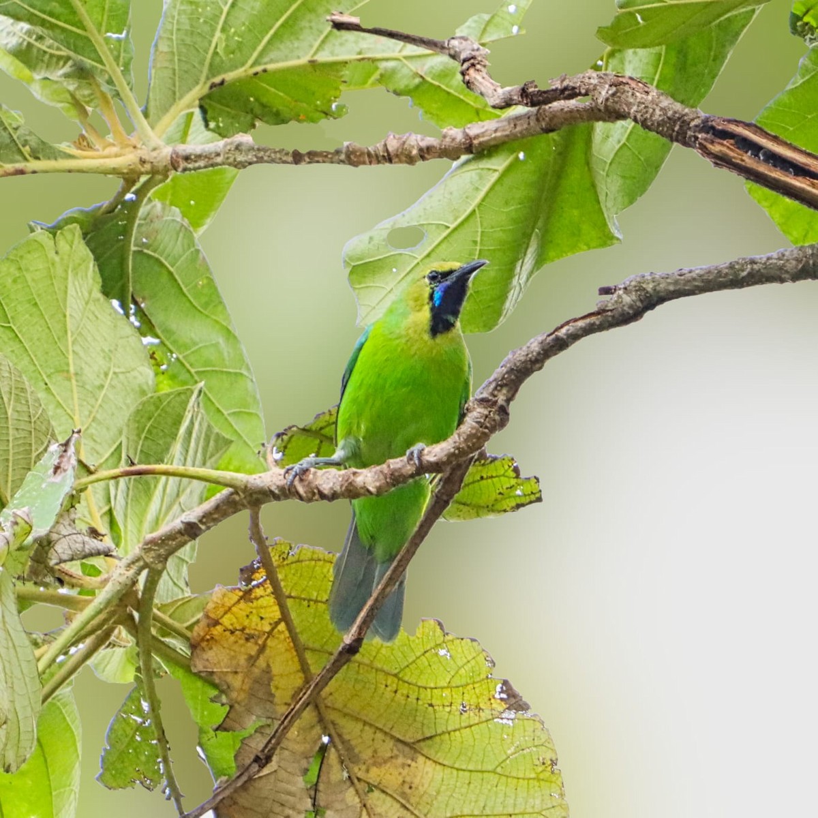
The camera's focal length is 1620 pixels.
What's the actual width across the green leafbird in mm? Format: JSON

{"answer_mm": 51}

Give the true size of the green leafbird along its longest axis. I need it in mm. Format: JSON

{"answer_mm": 174}

The green leaf near (185, 322) and the green leafbird near (395, 424): distance in mm? Format: JSON

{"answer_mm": 108}

